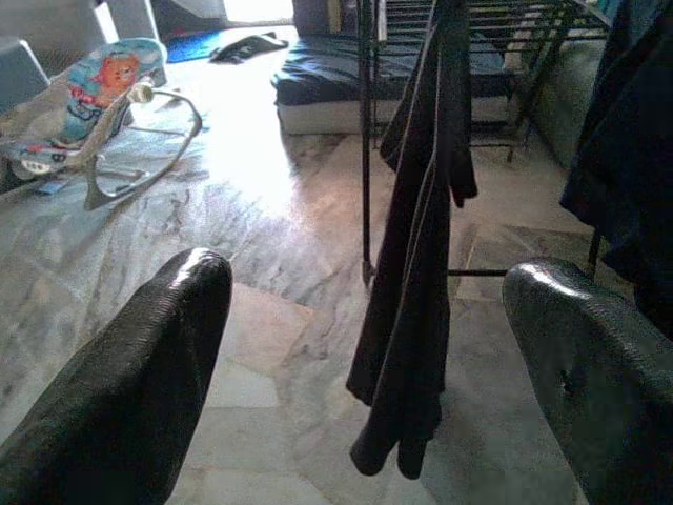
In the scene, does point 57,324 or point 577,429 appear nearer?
point 577,429

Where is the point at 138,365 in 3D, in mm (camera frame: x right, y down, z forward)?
(-28, 16, 60)

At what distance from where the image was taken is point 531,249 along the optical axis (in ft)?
3.852

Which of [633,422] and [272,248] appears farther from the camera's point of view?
[272,248]

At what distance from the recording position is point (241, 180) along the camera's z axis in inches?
58.86

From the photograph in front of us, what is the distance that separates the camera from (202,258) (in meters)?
0.090

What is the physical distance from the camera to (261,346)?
99.0cm

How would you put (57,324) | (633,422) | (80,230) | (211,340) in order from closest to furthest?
(633,422), (211,340), (57,324), (80,230)

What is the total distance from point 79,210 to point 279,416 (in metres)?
1.021

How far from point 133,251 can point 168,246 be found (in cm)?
10.3

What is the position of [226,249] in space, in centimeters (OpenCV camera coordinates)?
(-32.1, -0.5, 123.6)

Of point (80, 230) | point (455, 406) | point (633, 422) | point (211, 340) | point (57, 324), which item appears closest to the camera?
point (633, 422)

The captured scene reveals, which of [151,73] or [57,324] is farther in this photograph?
[151,73]

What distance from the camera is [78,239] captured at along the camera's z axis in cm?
130.0

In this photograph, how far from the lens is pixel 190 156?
1.630m

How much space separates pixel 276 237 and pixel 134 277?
40.4 cm

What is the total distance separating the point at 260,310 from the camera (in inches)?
42.02

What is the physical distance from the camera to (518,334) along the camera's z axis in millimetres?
95

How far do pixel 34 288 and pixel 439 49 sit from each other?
1.240 m

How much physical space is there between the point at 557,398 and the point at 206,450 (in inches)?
34.68

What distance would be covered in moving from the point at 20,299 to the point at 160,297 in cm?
133.5

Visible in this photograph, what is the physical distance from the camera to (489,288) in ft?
3.549

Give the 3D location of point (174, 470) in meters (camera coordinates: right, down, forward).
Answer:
(-0.029, 0.039, 0.076)
